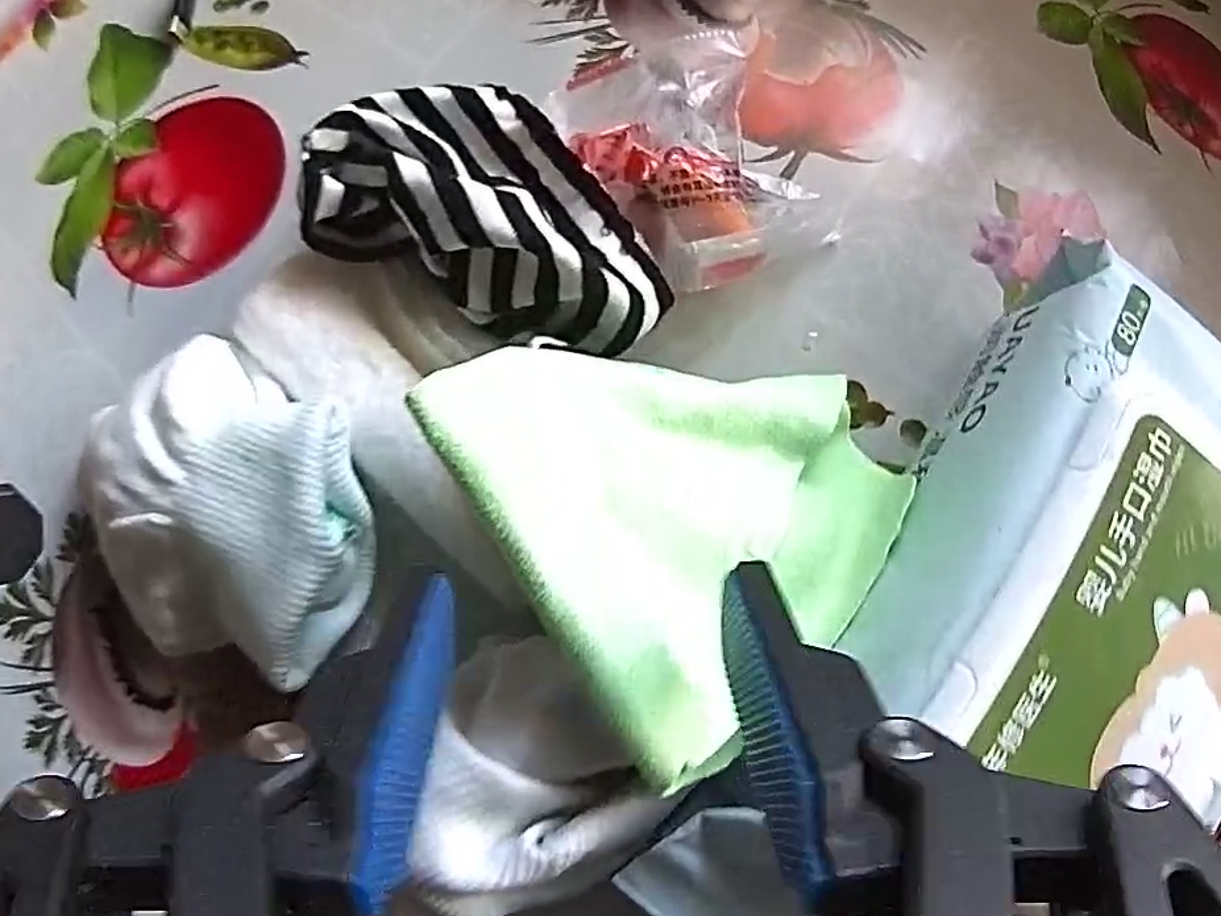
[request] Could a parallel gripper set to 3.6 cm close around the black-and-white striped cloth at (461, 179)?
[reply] No.
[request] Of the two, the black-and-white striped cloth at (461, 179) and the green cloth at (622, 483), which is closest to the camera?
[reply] The green cloth.
